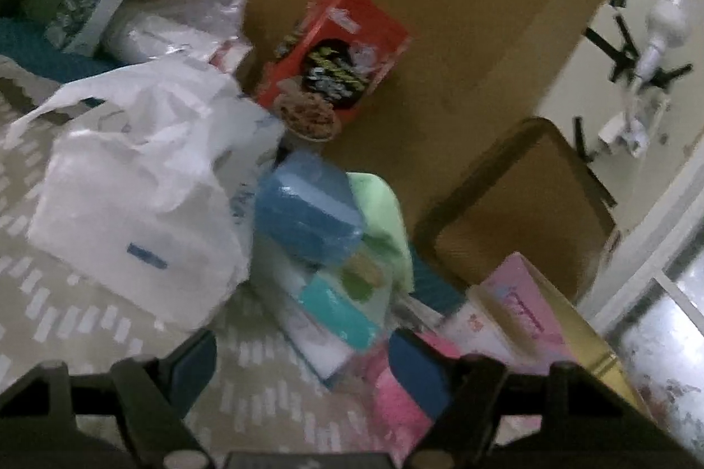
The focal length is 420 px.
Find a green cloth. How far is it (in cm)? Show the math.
Pixel: (378, 202)
Endpoints: (369, 173), (400, 290)
Size in pixels = √((400 − 369)² + (290 − 173)²) = 121 px
Physical size ≈ 7.9 cm
Depth = focal length × physical size ÷ size in pixels = 420 × 7.9 ÷ 121 = 27.4 cm
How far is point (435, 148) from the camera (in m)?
0.50
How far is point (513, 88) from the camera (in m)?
0.46
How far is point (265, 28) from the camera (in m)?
0.40
